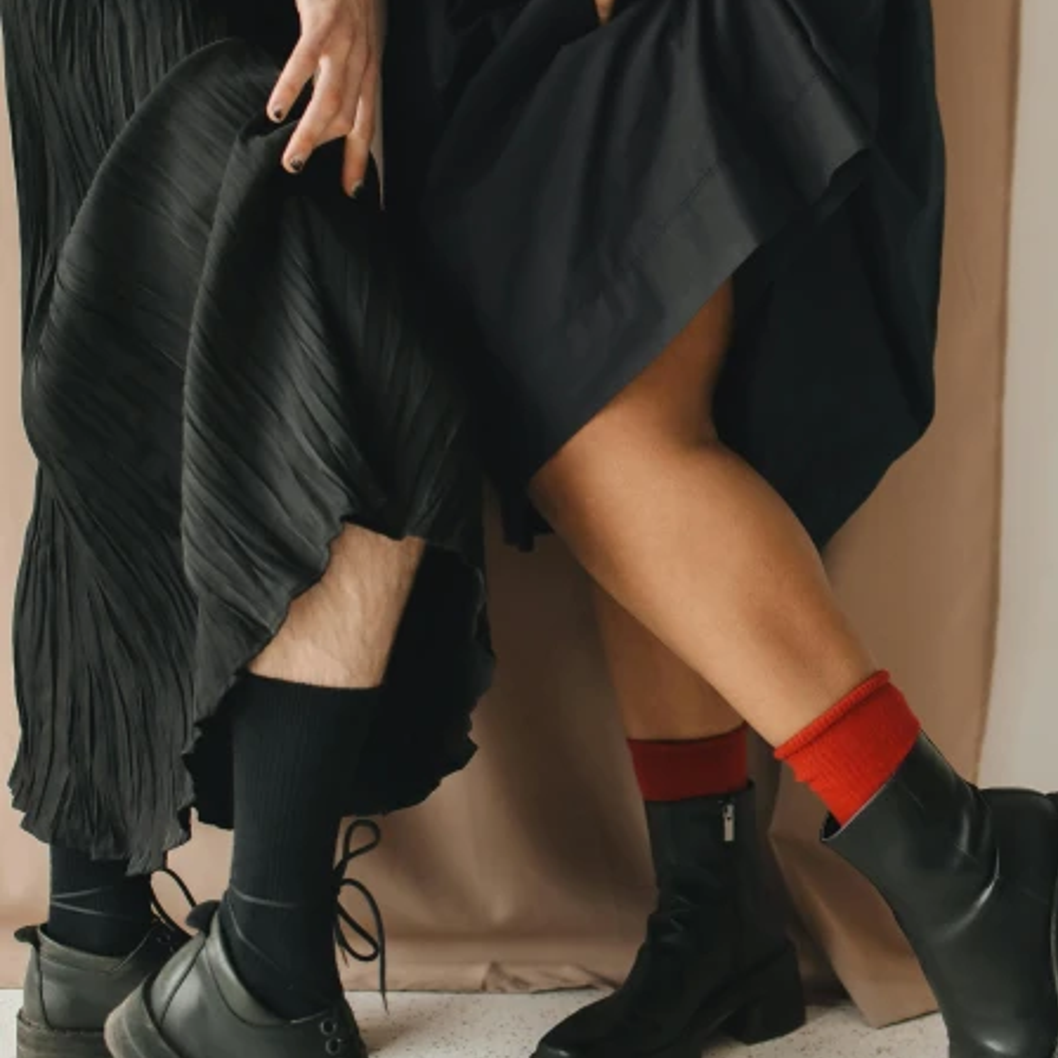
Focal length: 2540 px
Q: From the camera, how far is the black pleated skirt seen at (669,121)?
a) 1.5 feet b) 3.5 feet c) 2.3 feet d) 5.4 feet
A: d
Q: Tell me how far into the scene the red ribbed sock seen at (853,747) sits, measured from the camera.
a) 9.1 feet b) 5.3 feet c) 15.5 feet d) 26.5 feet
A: b
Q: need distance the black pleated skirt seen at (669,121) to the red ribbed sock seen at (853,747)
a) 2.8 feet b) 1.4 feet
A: b
